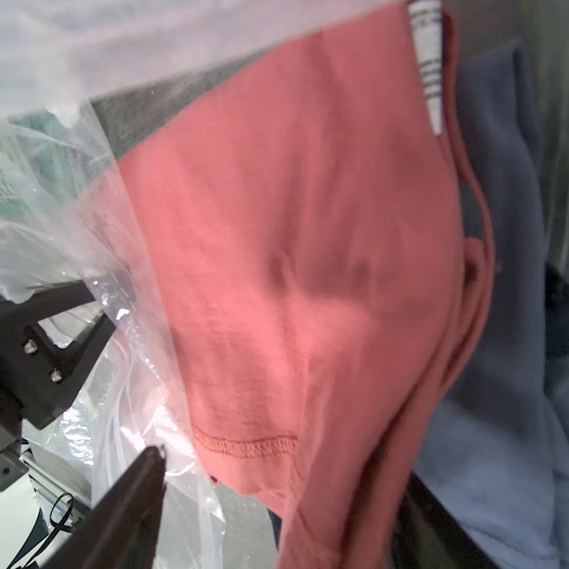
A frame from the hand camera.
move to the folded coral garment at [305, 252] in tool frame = 0.007 meters to the right; 0.042 meters up; 0.041 meters forward
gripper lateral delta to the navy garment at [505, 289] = 0.063 meters to the right
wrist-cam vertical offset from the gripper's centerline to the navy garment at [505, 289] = 0.040 meters up
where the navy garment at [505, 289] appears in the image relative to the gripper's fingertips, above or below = above
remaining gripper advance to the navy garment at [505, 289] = 0.022 meters
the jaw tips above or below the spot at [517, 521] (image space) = above
